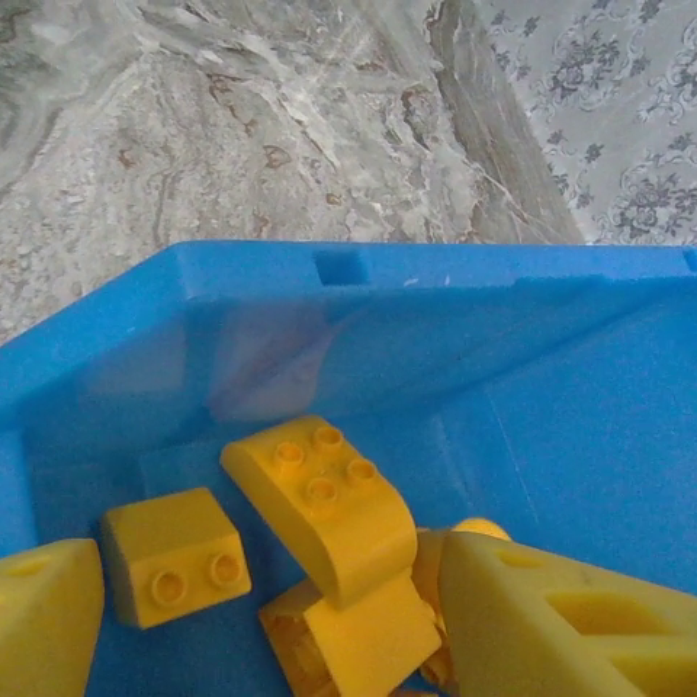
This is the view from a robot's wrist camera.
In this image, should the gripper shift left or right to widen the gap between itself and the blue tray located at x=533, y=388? left
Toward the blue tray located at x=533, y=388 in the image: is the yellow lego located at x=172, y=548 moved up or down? up
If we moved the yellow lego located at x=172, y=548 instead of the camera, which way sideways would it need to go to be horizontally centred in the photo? right
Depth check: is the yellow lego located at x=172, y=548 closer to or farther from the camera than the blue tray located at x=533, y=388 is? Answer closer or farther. closer
